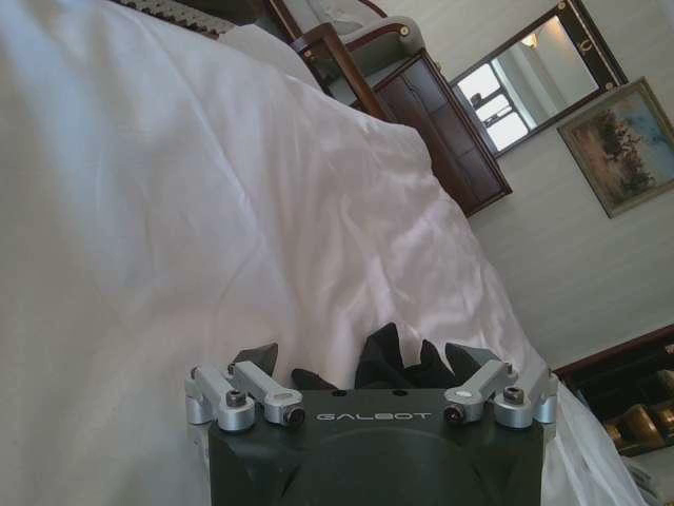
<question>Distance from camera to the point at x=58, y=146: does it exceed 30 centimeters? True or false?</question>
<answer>False.</answer>
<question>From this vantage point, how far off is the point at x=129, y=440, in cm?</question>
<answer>About 14.4 centimeters from the camera.</answer>
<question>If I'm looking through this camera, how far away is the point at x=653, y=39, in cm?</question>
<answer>Depth: 276.8 centimeters.</answer>
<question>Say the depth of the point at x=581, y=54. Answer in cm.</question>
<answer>286.2 centimeters or so.</answer>
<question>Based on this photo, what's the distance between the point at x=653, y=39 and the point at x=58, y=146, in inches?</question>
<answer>Straight line: 145.7 inches.</answer>
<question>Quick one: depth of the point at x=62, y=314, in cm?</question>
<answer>13.9 centimeters or so.</answer>
